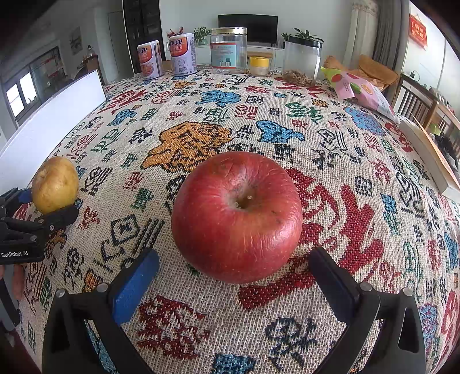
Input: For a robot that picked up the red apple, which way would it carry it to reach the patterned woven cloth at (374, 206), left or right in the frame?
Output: right
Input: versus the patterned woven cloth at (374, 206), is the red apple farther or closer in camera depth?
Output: closer
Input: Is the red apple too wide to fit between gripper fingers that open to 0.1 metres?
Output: no
